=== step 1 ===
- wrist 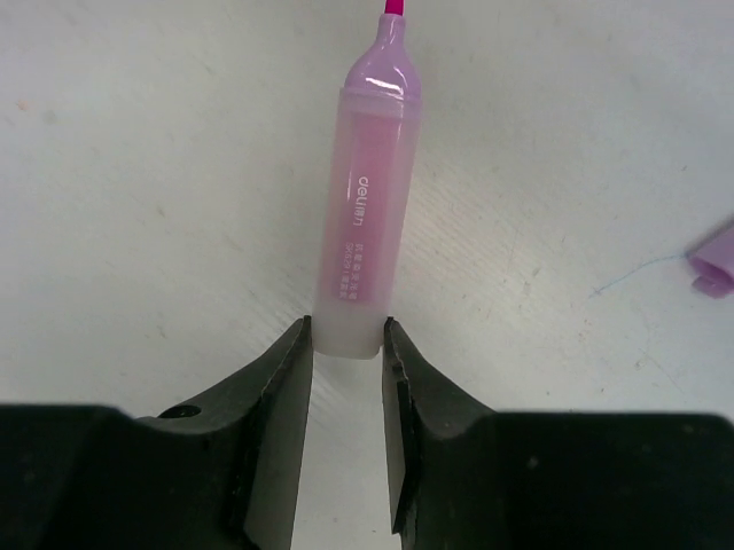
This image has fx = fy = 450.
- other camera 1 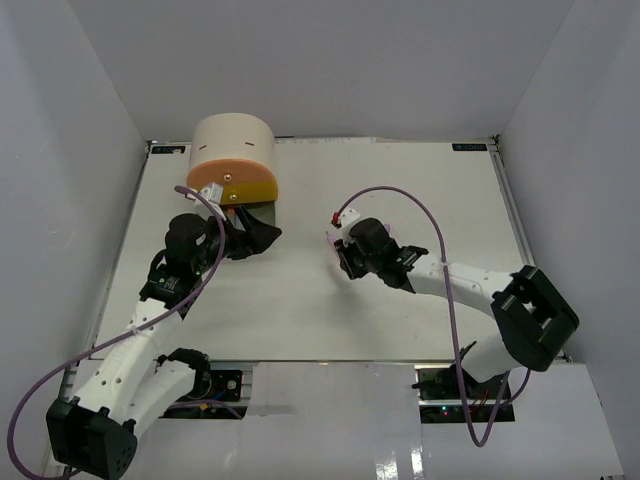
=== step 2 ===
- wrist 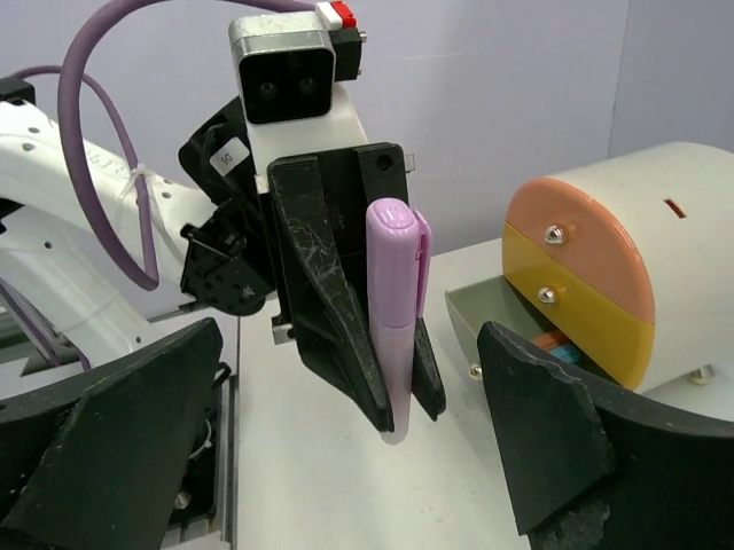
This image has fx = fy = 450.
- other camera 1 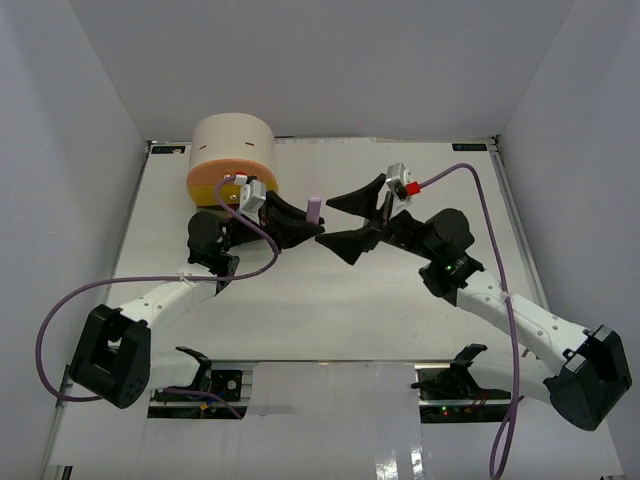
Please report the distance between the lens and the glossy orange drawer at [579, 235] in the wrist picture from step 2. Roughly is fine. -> 16 inches
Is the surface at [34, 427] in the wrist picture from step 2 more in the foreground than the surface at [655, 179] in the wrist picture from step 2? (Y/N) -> Y
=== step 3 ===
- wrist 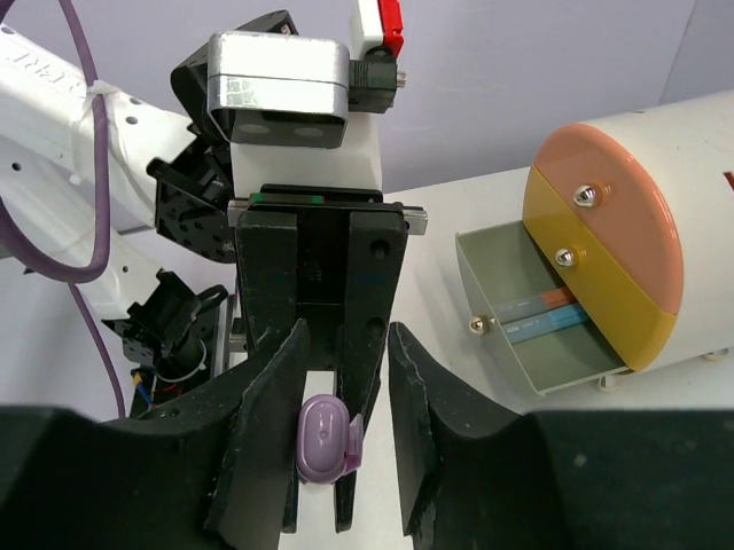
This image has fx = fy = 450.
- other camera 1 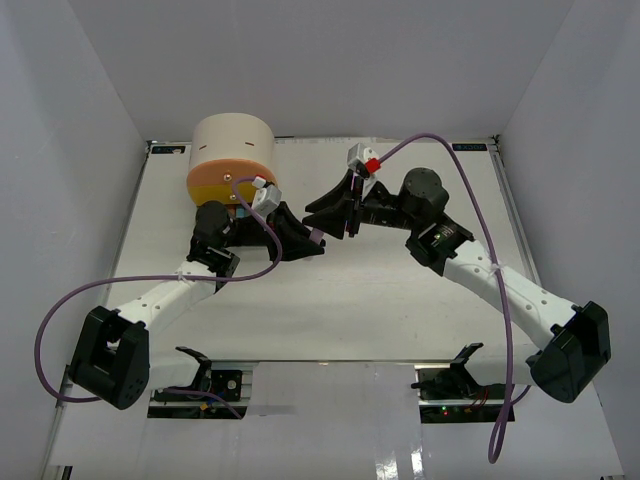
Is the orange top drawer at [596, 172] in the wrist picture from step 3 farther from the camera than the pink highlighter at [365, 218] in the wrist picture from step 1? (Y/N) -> Y
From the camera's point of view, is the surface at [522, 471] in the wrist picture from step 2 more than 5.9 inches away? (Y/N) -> N
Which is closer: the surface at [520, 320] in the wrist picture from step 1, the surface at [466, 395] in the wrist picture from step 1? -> The surface at [466, 395] in the wrist picture from step 1
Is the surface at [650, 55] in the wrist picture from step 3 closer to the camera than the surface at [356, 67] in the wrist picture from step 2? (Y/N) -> N
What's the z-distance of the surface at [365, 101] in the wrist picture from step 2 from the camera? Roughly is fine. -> 27 inches
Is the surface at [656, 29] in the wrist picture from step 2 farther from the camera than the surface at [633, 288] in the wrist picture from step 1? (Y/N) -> Y
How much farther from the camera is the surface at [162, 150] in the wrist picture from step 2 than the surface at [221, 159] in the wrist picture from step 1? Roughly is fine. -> 18 inches
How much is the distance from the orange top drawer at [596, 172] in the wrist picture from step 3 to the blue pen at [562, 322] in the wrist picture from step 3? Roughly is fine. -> 8 inches
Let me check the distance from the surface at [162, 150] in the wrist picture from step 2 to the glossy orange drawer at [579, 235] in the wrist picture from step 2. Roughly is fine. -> 23 inches
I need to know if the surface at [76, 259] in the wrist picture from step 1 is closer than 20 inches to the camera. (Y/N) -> Y
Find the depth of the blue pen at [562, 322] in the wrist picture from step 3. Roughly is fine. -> 20 inches
